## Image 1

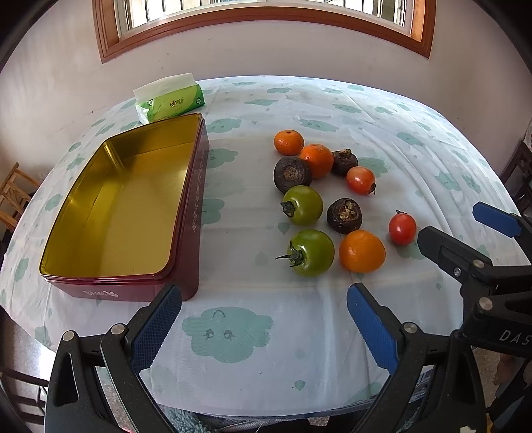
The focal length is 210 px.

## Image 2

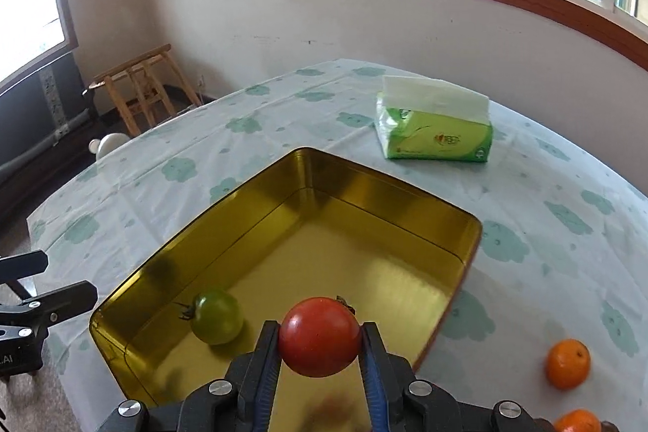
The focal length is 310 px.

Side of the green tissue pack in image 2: right.
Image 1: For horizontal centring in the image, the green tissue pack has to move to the right.
